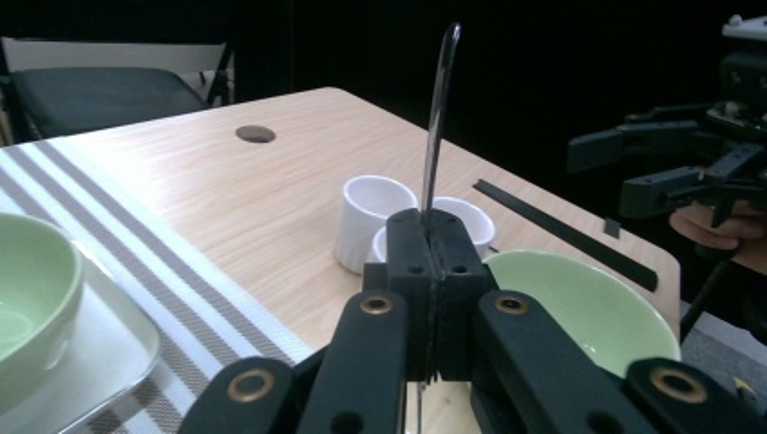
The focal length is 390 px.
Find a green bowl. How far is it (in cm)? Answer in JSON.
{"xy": [40, 261], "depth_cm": 22.4}
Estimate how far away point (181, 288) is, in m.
0.288
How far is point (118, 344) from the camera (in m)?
0.242
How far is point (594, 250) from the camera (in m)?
0.470
